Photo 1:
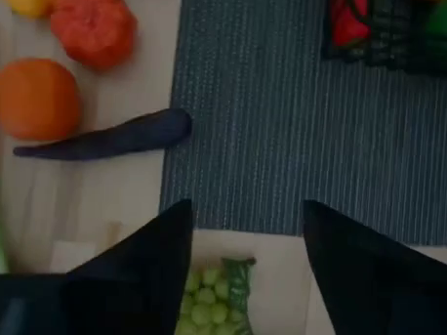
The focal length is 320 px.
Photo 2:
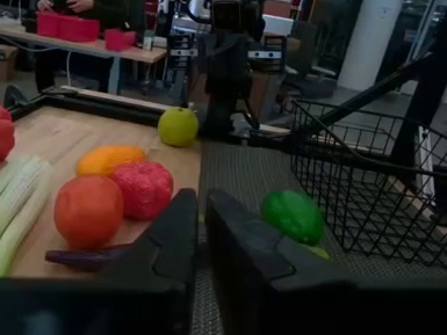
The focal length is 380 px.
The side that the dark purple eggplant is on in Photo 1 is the left.
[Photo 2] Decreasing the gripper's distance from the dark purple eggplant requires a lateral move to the left.
